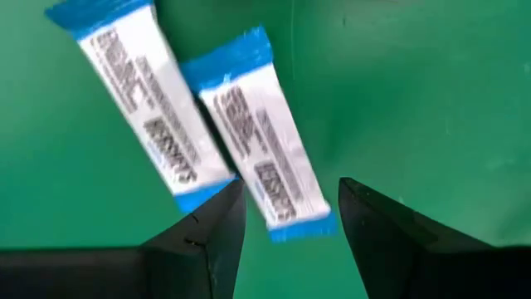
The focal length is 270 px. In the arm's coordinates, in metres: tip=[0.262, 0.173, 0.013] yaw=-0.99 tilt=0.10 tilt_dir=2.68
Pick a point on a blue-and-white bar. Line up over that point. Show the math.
Blue-and-white bar: at (258, 169)
Where the gripper would land: (291, 184)
Error right in the image: about -0.014 m
Error up in the image: about 0.007 m
Image right, in the arm's axes = (cos(yaw), sin(yaw)) = (cos(-0.99), sin(-0.99)) = (0.549, -0.836)
Image up, in the arm's axes = (-sin(yaw), cos(yaw)) = (0.836, 0.549)
Move = error right * image right + error up * image up = -0.014 * (0.549, -0.836) + 0.007 * (0.836, 0.549) = (-0.002, 0.016) m
New position = tip + move = (0.262, 0.173) + (-0.002, 0.016) = (0.260, 0.189) m
Length of the move = sqrt((-0.002)^2 + 0.016^2) = 0.016 m
Lined up before the move (within 0.02 m)? 0.016 < 0.02, so yes
